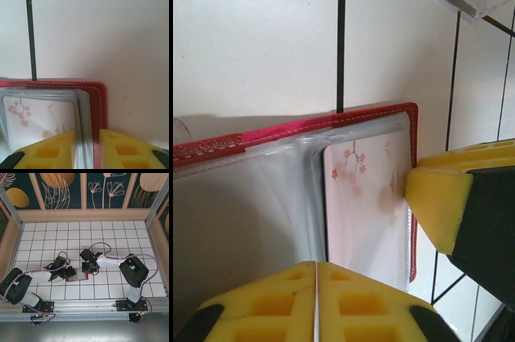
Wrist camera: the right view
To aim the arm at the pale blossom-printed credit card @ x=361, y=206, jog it 0.019 metres to the right and 0.007 metres up.
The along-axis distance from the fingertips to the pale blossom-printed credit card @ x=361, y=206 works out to 0.031 metres.
